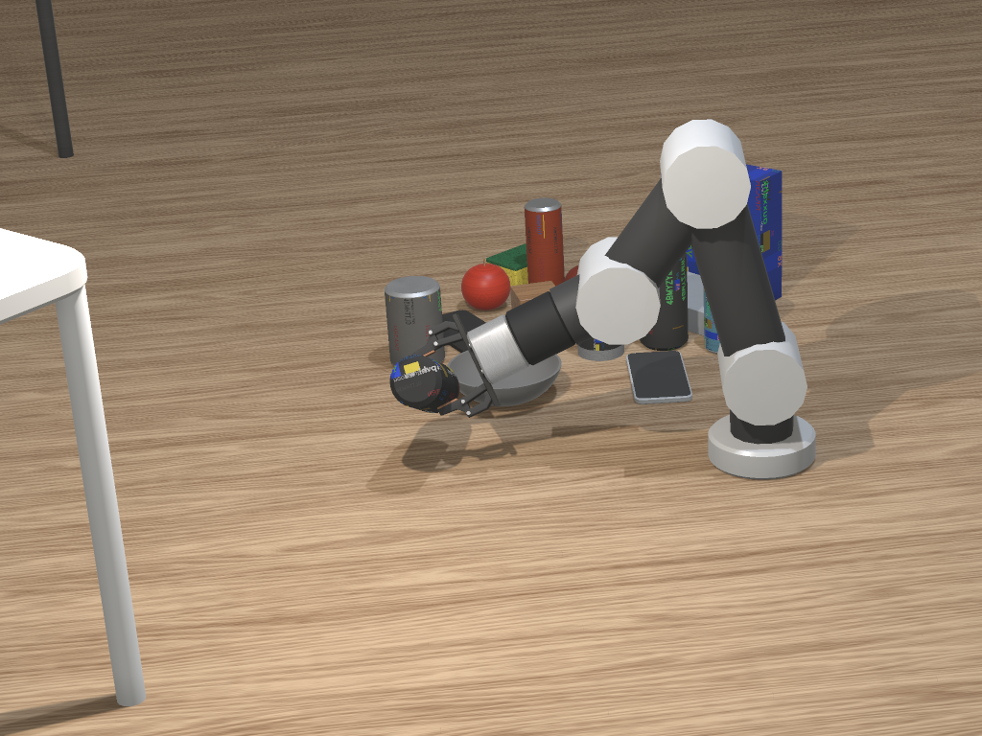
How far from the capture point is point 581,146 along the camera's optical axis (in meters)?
3.498

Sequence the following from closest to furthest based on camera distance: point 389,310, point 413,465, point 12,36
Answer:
1. point 413,465
2. point 389,310
3. point 12,36

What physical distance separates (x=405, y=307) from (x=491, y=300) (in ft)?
0.737

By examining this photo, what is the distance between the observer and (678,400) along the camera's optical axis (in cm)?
245.7

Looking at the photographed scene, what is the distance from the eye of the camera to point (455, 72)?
4.027m

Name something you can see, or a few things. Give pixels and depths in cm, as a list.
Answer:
- can (412, 315): 256.5 cm
- jar (423, 383): 222.0 cm

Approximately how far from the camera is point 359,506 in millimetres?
2245

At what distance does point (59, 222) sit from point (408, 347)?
939mm

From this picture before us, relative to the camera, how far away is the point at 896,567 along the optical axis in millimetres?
2046

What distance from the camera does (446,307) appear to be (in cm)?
280.8

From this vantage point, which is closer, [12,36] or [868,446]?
[868,446]

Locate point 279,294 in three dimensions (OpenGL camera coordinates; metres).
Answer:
(-0.313, 0.109, -2.893)

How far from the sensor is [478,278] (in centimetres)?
275.1

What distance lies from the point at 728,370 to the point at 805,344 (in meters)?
0.431

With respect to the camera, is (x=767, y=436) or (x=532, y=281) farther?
(x=532, y=281)

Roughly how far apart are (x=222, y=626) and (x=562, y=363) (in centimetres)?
74.1

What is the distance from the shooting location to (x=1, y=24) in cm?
468.6

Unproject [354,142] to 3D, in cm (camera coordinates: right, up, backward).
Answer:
(-25.2, 41.6, -360.1)
